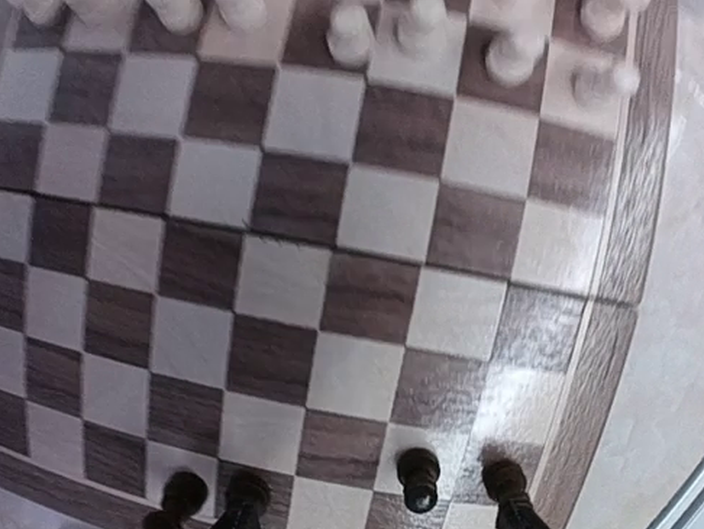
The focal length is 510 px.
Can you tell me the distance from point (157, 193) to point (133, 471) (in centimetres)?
11.4

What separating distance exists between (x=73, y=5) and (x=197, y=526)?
0.710 feet

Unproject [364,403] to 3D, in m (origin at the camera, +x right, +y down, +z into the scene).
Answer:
(0.004, 0.050, 0.179)

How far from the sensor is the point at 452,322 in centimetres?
17.3

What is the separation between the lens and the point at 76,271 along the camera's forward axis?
0.585 ft

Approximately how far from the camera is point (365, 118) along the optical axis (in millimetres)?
167

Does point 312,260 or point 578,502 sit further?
point 578,502

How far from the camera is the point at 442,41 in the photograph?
0.535ft

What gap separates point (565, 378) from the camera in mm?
174

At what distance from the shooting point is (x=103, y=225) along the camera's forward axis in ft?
0.58

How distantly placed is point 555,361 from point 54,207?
0.20 metres

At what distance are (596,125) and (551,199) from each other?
33mm

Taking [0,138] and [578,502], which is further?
[578,502]

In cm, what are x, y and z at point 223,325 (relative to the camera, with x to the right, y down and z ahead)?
(-4.6, 2.1, 17.8)

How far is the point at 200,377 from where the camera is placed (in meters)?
0.18

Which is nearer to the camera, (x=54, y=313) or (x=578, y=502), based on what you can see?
(x=54, y=313)

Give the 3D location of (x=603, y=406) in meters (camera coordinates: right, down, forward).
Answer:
(0.096, 0.054, 0.174)

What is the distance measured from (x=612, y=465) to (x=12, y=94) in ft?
1.01

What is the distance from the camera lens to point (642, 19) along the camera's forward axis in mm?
158

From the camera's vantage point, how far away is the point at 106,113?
0.17 meters
